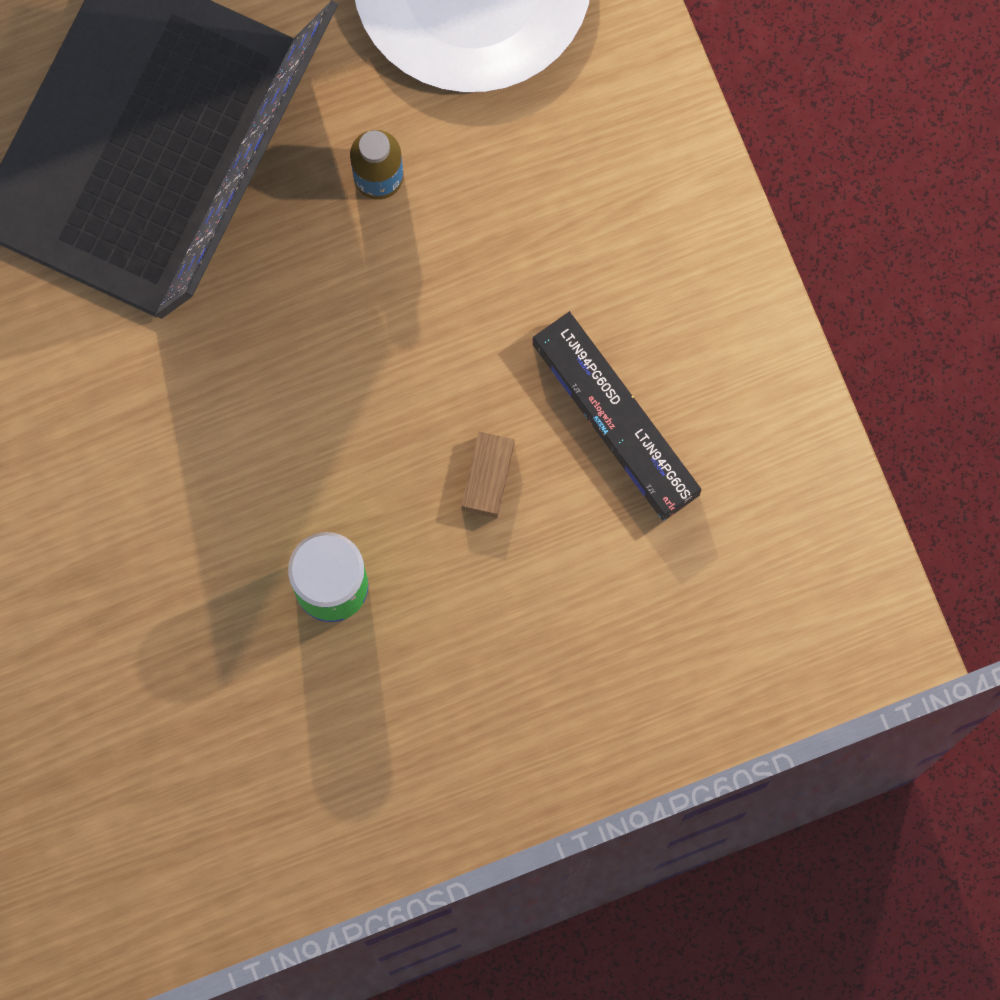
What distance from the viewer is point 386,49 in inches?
140.68

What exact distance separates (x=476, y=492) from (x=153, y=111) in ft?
1.704

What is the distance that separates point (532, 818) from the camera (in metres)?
3.454

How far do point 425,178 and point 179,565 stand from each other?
47.1 centimetres

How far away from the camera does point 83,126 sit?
3.569 m

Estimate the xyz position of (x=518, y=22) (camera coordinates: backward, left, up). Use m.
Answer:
(-3.596, -0.019, 0.493)

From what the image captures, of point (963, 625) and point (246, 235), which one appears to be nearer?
point (246, 235)

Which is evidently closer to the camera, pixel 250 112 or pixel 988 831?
pixel 250 112

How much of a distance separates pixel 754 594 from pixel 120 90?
2.721 ft

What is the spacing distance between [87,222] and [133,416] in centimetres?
20.6

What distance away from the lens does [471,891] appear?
310.4 centimetres

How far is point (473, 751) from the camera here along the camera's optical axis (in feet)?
11.372

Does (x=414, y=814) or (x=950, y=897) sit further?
(x=950, y=897)

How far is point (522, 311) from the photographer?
3546mm

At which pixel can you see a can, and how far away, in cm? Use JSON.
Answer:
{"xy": [328, 576], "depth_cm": 338.7}

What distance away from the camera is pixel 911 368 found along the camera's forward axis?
13.985 ft

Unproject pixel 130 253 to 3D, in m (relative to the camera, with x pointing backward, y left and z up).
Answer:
(-3.546, 0.376, 0.251)

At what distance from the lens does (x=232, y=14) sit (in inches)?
141.35

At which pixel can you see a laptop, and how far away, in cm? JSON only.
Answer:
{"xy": [147, 143], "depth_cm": 356.6}
